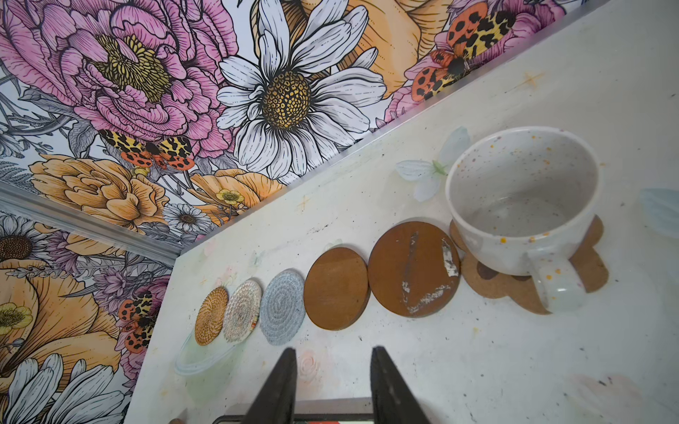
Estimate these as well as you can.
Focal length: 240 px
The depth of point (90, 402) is 21.4 inches.
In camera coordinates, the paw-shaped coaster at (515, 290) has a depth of 8.7 inches.
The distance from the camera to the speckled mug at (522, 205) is 9.3 inches.
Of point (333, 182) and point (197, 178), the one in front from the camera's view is point (333, 182).
